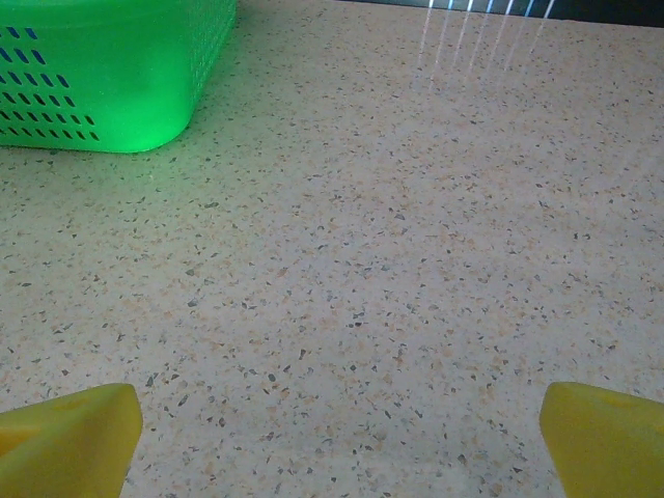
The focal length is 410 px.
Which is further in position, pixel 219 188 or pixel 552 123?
pixel 552 123

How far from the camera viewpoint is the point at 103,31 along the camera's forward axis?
0.559 feet

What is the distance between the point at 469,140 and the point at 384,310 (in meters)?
0.142

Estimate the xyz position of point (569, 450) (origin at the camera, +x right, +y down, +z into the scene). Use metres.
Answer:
(0.049, 0.041, 0.084)

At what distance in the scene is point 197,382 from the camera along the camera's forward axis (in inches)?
6.29

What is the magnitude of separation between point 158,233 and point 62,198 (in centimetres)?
6.1

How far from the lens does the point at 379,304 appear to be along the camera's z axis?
0.605 feet

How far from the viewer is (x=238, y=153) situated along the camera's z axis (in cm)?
24.5

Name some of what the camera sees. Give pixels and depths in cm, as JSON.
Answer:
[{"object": "green basket", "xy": [99, 73], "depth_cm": 18.7}]

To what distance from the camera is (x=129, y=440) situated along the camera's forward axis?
0.090 m

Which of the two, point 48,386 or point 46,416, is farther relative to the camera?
point 48,386

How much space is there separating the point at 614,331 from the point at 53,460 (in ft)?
0.681

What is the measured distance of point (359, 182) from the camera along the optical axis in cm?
23.4

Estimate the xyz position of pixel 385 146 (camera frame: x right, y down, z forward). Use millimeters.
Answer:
(32, -67, 254)

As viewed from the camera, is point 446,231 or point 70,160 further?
point 70,160

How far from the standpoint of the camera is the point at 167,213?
21.3 cm

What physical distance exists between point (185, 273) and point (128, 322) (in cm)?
3.2

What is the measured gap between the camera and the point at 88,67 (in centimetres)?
18.4
